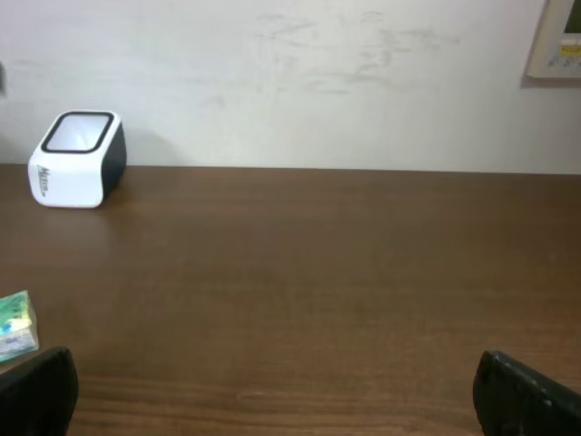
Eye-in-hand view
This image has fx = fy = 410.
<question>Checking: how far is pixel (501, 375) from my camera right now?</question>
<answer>8.6 cm</answer>
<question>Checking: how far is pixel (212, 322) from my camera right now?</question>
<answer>34.1 cm</answer>
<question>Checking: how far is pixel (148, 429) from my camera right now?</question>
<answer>25.6 cm</answer>
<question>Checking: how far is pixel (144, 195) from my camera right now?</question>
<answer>53.8 cm</answer>
